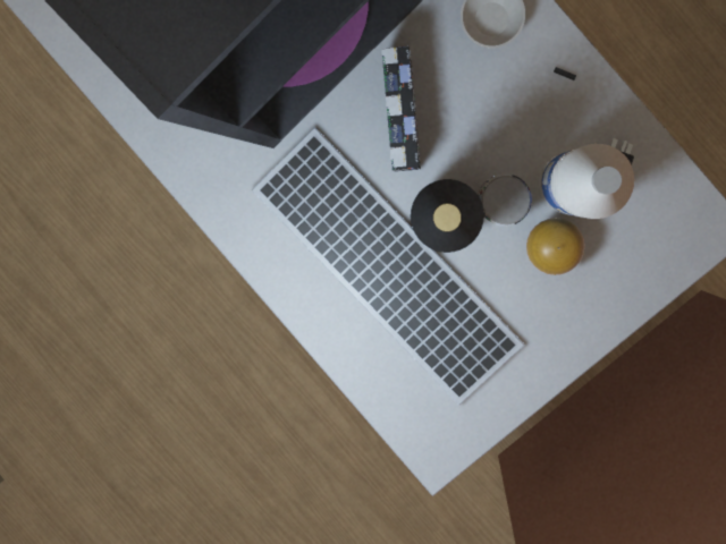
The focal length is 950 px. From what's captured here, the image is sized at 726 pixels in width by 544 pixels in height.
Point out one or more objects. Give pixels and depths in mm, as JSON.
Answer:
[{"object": "box", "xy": [401, 109], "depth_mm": 1264}, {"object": "bottle", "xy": [588, 181], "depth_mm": 1060}, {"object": "bowl", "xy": [492, 20], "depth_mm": 1327}]

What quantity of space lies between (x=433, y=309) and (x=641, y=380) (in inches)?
31.08

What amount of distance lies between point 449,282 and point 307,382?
101.6 cm

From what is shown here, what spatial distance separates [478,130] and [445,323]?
279 millimetres

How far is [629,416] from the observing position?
1.831 metres

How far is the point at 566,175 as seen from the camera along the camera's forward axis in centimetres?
109.9

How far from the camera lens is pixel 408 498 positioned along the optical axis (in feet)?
7.551

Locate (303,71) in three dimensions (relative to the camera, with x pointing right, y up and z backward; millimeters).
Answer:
(-84, 281, -1328)

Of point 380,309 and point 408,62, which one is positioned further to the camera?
point 380,309

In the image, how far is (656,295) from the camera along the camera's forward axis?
1343 mm

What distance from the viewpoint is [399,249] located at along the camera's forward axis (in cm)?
135.2

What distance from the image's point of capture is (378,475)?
7.557 ft

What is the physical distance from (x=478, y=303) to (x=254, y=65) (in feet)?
1.597

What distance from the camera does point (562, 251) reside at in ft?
4.190

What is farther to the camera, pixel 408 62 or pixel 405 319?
pixel 405 319

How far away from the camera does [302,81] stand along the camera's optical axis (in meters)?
1.325

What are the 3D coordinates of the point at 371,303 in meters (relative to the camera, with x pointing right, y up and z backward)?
(0.012, -0.045, -1.362)
